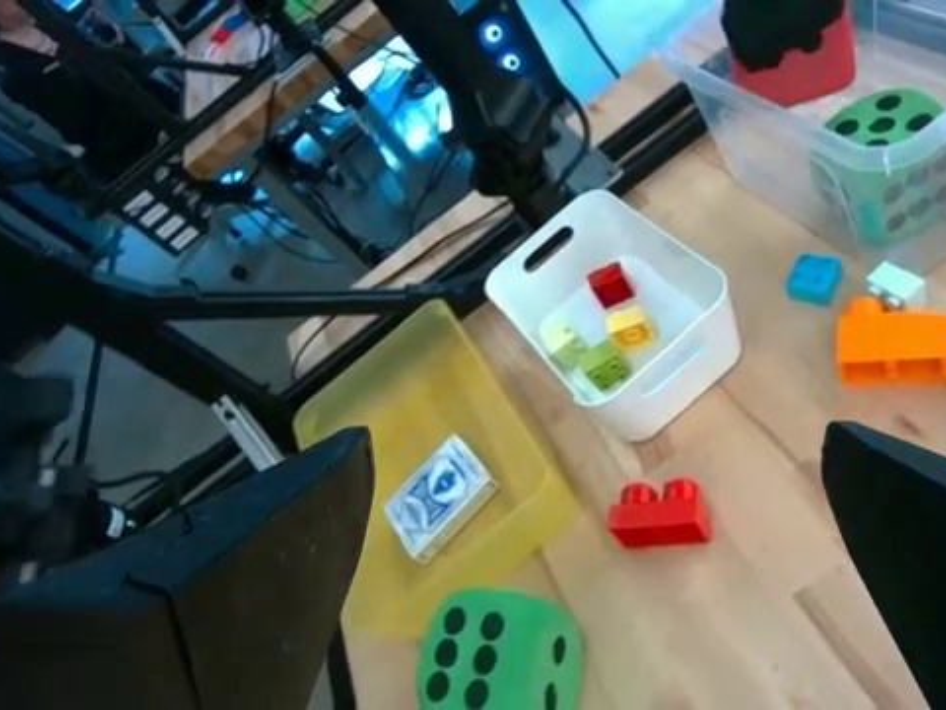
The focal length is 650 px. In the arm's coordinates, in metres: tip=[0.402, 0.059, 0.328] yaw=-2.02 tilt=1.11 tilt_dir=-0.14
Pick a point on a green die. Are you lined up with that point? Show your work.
Green die: pixel (503, 643)
Going straight down, the gripper lands: below the picture
Gap right in the picture ~ -0.193 m
Gap up in the picture ~ 0.044 m
Picture right, in the arm's axes = (cos(yaw), sin(yaw)) = (cos(-2.02), sin(-2.02)) = (-0.434, -0.901)
Picture up, in the arm's axes = (-sin(yaw), cos(yaw)) = (0.901, -0.434)
Move = gap right * picture right + gap up * picture up = -0.193 * (-0.434, -0.901) + 0.044 * (0.901, -0.434) = (0.123, 0.155) m
New position = tip + move = (0.402, 0.059) + (0.123, 0.155) = (0.525, 0.214) m
Length of the move = sqrt(0.123**2 + 0.155**2) = 0.198 m
Lined up (within 0.02 m)? 0.198 >= 0.02, so no
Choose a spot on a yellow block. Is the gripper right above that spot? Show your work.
Yellow block: pixel (629, 326)
Going straight down, the gripper lands: below the picture
Gap right in the picture ~ -0.114 m
Gap up in the picture ~ 0.289 m
Picture right, in the arm's axes = (cos(yaw), sin(yaw)) = (cos(-2.02), sin(-2.02)) = (-0.434, -0.901)
Picture up, in the arm's axes = (-sin(yaw), cos(yaw)) = (0.901, -0.434)
Move = gap right * picture right + gap up * picture up = -0.114 * (-0.434, -0.901) + 0.289 * (0.901, -0.434) = (0.310, -0.023) m
New position = tip + move = (0.402, 0.059) + (0.310, -0.023) = (0.712, 0.036) m
Length of the move = sqrt(0.310**2 + (-0.023)**2) = 0.311 m
Lined up (within 0.02 m)? 0.311 >= 0.02, so no
